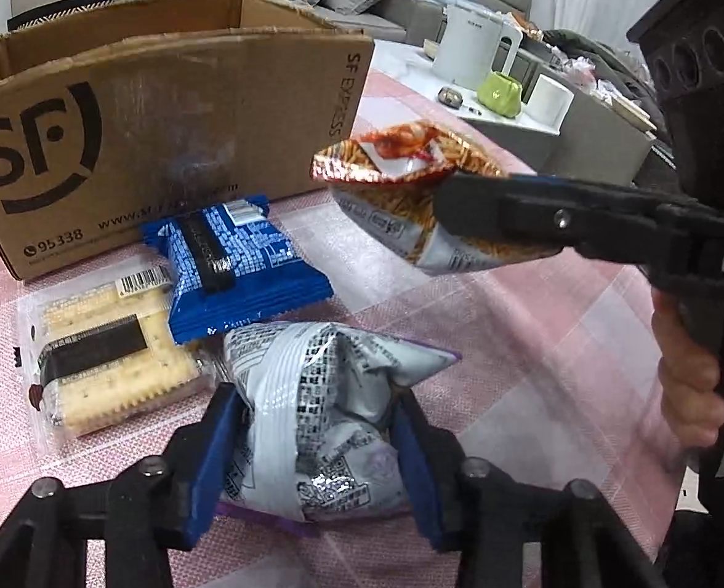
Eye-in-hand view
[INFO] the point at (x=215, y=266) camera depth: 0.156m
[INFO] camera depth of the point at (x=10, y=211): 0.123m
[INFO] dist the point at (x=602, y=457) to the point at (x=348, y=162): 0.223m
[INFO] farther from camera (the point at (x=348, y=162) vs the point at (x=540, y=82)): the point at (x=540, y=82)
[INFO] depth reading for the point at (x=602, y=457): 0.185m
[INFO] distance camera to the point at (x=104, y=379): 0.131m
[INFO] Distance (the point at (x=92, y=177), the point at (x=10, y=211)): 0.049m
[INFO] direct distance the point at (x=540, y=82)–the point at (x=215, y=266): 1.271m
